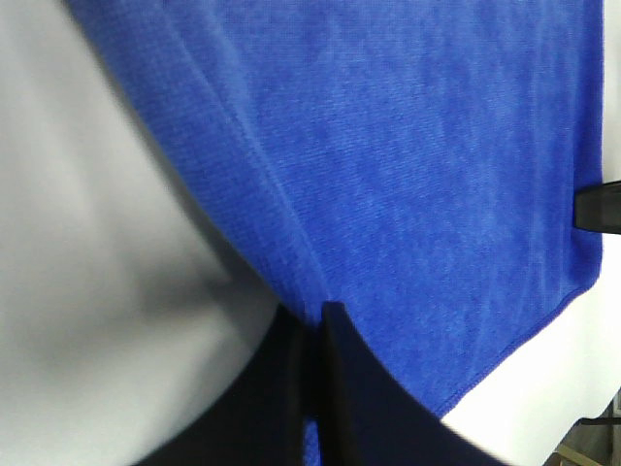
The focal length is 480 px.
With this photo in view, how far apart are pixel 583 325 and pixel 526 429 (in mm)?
91

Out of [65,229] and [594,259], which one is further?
[594,259]

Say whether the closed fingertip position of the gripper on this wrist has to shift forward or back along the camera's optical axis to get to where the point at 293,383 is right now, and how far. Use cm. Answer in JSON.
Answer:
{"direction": "back", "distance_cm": 4.0}

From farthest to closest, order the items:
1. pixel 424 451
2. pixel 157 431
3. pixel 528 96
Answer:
pixel 528 96
pixel 157 431
pixel 424 451

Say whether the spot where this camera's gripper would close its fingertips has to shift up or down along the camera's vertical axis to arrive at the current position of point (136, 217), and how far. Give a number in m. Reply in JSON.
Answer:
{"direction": "up", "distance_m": 0.030}

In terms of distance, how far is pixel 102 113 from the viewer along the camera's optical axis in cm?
10.8

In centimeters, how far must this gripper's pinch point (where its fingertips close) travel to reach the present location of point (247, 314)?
2.5

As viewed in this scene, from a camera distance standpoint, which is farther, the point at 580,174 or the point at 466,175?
the point at 580,174

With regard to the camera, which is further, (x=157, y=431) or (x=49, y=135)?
(x=157, y=431)

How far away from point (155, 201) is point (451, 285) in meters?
0.14

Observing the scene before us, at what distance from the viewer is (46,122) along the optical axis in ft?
0.33

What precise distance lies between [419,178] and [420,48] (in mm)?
49

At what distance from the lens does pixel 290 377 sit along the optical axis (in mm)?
83

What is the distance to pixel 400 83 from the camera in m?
0.18

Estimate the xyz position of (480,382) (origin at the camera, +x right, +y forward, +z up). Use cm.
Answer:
(8.2, 23.1, -8.2)

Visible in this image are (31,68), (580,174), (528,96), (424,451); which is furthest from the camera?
(580,174)

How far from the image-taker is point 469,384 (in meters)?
0.22

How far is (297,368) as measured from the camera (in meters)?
0.09

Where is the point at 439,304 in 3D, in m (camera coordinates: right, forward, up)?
(0.056, 0.205, -0.039)

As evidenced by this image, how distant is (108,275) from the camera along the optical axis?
112 millimetres

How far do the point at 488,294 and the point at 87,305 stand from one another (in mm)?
185

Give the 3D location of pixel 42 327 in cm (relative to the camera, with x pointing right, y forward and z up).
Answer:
(-5.7, 10.3, -2.5)

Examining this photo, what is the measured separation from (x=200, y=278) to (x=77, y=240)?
0.03m

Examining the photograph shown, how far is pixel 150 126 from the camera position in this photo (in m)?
0.12

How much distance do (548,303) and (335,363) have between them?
0.772ft

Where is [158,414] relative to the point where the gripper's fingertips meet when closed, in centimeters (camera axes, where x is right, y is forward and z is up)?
(-3.8, 0.2, -2.0)

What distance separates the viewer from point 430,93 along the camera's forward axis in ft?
0.62
